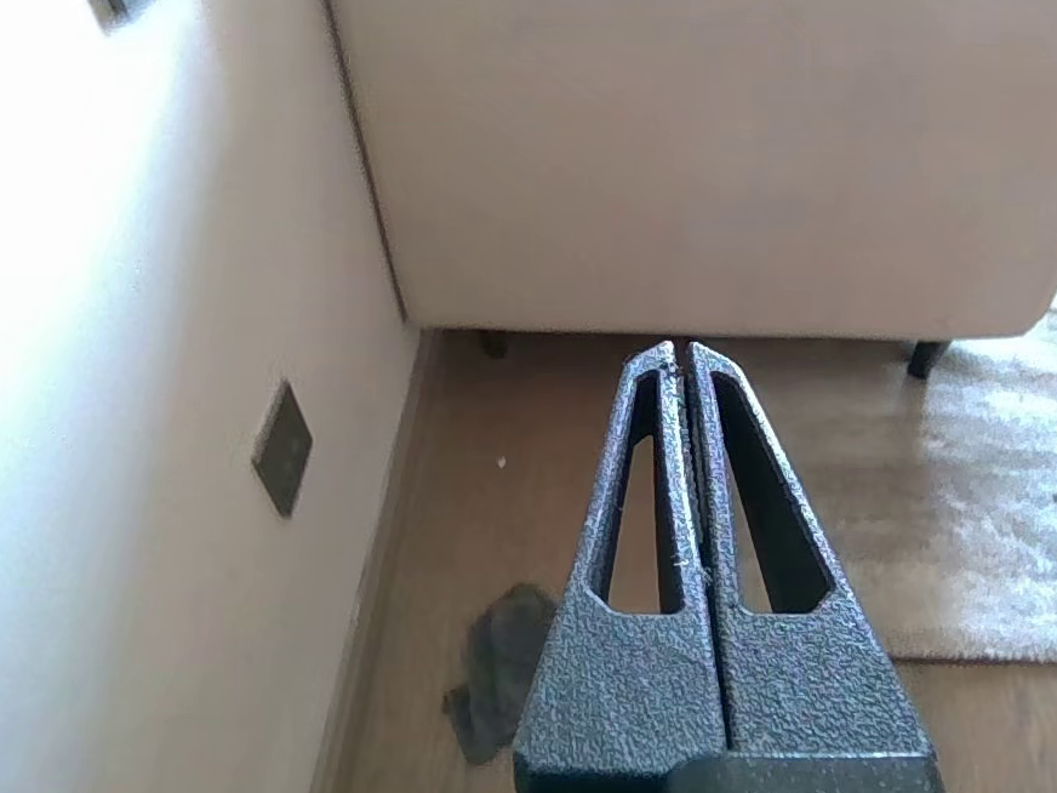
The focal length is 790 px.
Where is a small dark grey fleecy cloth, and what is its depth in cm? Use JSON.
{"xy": [507, 634], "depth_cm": 92.7}
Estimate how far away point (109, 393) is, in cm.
41.8
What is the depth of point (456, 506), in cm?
103.8
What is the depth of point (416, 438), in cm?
107.7
